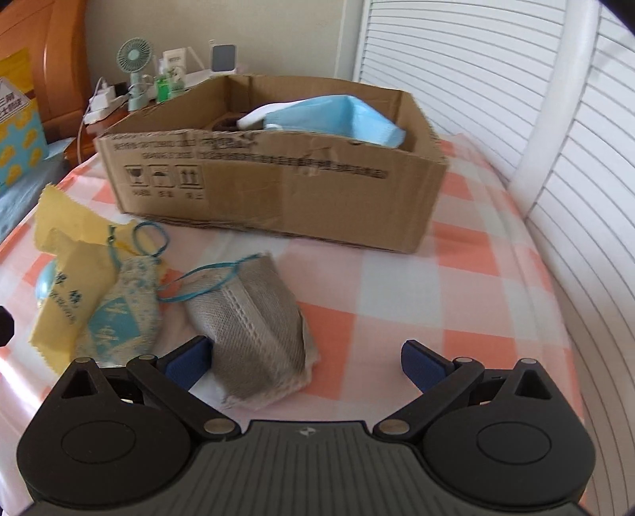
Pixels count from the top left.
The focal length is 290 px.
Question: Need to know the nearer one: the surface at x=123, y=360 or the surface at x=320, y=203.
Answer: the surface at x=123, y=360

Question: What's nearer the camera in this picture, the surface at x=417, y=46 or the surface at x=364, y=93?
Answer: the surface at x=364, y=93

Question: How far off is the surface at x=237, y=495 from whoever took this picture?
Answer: about 1.4 inches

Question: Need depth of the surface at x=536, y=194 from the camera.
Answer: about 11.0 inches

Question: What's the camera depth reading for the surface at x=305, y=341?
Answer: about 5.7 inches

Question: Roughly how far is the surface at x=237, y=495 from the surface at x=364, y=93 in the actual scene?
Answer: about 16.1 inches

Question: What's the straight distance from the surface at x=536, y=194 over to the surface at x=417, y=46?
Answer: about 18.4 inches

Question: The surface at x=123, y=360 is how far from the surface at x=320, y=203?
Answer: about 5.8 inches

